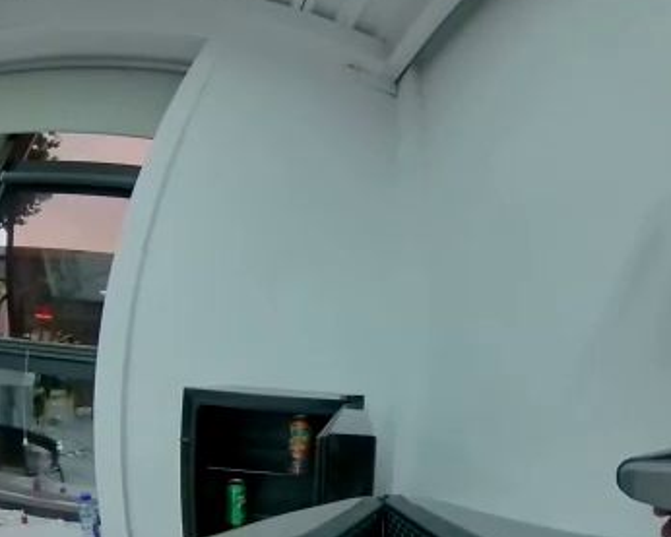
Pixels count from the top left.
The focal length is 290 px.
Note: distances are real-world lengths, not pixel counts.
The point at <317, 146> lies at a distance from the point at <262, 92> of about 36.3 cm.
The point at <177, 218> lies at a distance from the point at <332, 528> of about 110.2 cm.
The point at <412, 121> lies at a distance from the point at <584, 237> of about 103.3 cm.
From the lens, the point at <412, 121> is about 133.4 cm away.
